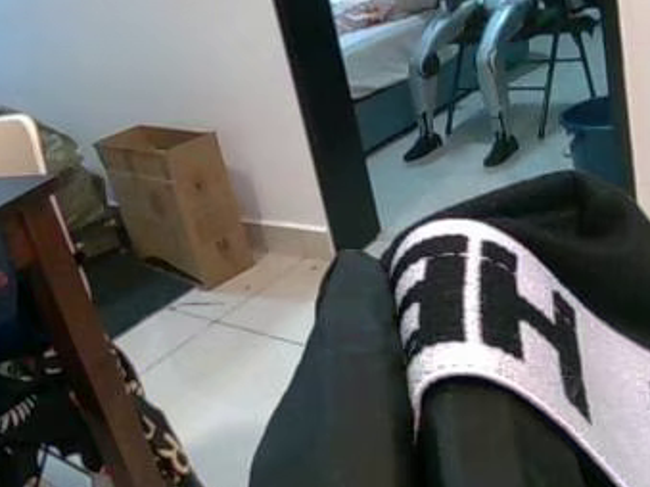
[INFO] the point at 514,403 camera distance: 7.4 cm
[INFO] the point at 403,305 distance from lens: 8.9 cm
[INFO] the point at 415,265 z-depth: 9.4 cm
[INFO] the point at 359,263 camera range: 10.5 cm
